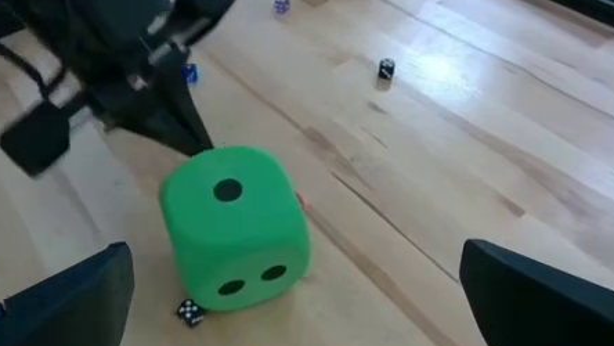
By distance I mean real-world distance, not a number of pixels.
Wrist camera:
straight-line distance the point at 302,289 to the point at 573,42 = 39.4 cm
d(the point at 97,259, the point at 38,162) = 19.2 cm
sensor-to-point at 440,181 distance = 37.2 cm
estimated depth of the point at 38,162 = 24.7 cm
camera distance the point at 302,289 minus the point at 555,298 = 22.9 cm
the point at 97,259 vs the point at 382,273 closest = The point at 97,259
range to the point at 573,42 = 49.2 cm
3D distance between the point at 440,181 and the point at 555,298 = 29.9 cm
